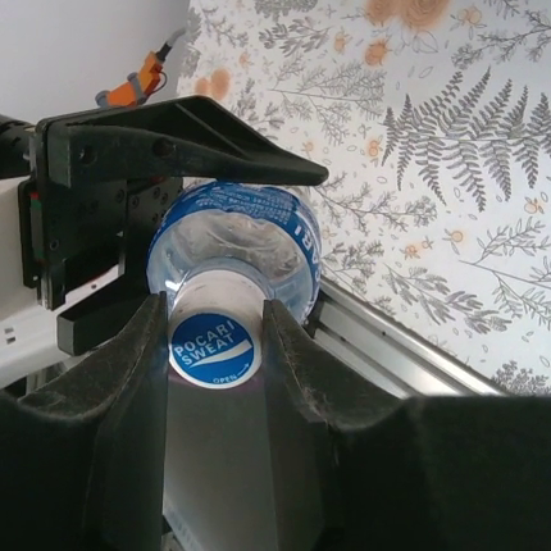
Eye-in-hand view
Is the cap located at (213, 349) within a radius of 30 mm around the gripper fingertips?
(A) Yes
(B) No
A
